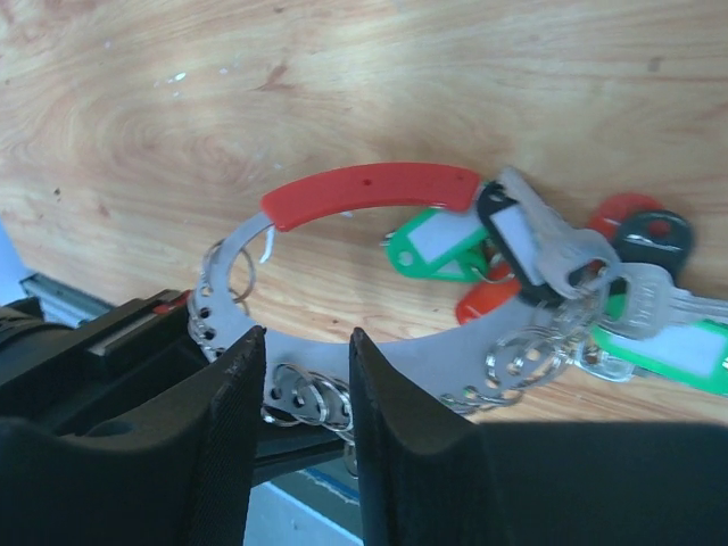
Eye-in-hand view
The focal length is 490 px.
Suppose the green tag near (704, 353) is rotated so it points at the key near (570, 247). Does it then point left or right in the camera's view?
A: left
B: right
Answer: A
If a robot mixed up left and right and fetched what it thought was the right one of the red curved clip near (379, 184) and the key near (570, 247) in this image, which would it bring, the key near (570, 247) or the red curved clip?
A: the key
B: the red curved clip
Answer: B
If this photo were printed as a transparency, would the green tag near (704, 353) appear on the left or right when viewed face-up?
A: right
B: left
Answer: A
